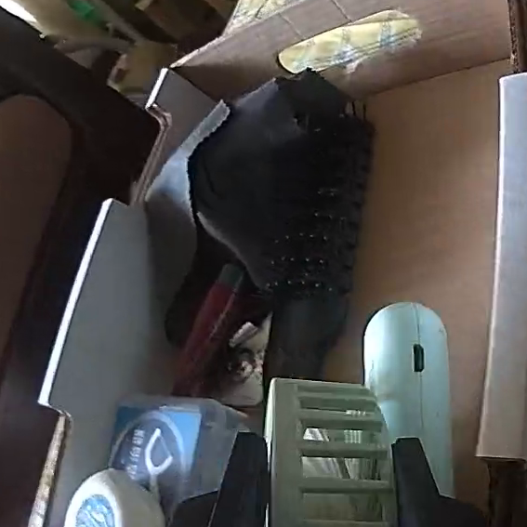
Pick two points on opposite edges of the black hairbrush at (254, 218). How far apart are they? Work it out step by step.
Physical size ≈ 6.6 cm
Endpoints: (190, 209), (360, 235)
Apparent size = √((360 - 190)² + (235 - 209)²) = 172 px
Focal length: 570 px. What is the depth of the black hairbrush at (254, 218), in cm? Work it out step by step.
Depth = focal length × physical size / apparent size = 570 × 6.6 / 172 = 21.9 cm
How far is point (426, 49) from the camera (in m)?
0.219
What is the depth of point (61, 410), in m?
0.205
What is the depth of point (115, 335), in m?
0.224
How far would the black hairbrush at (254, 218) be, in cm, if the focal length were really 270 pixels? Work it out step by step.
Depth = focal length × physical size / apparent size = 270 × 6.6 / 172 = 10.4 cm
